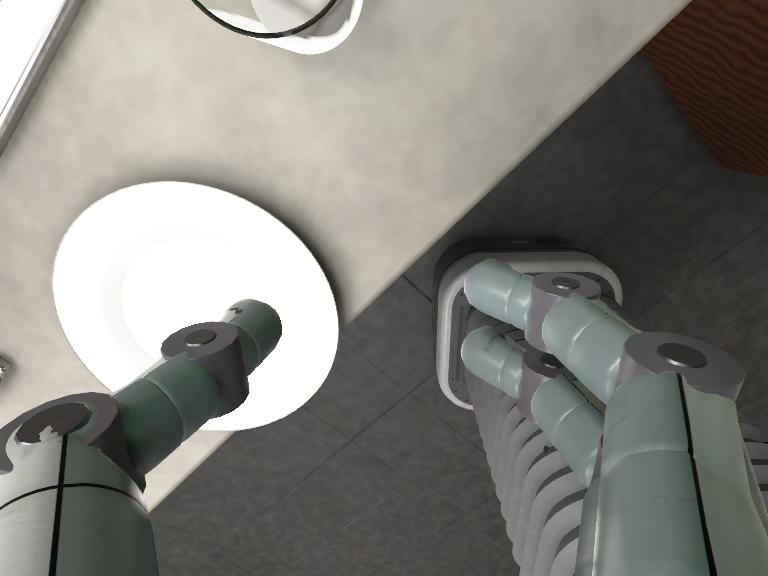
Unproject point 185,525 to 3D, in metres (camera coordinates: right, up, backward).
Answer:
(-0.882, -1.055, -1.818)

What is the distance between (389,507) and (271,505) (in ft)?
1.668

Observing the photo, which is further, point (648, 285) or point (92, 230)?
point (648, 285)

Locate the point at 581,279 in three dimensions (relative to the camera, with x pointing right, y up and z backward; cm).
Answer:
(5.0, 0.2, -10.4)

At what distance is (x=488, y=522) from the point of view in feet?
5.914

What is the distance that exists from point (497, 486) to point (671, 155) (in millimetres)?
1030

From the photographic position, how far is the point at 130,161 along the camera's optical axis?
0.987 ft

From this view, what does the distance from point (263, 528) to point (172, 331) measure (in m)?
1.831

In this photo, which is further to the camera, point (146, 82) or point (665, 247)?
point (665, 247)

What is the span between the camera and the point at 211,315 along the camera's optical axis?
0.348 metres

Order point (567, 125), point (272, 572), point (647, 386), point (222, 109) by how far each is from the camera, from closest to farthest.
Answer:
point (647, 386) < point (222, 109) < point (567, 125) < point (272, 572)

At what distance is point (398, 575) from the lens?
1962 mm

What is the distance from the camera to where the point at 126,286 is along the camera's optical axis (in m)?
0.337

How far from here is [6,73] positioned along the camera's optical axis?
267 millimetres

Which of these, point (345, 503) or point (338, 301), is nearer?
point (338, 301)

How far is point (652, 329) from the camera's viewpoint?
1.393 m

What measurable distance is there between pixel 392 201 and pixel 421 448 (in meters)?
1.493

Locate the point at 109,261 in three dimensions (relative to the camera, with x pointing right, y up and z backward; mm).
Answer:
(-214, 21, -318)

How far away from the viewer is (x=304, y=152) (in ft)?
0.977

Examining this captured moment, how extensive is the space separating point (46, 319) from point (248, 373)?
35.5cm

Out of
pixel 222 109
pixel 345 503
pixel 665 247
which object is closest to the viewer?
pixel 222 109

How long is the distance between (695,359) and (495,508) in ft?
6.513

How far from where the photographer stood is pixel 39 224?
32.1 cm
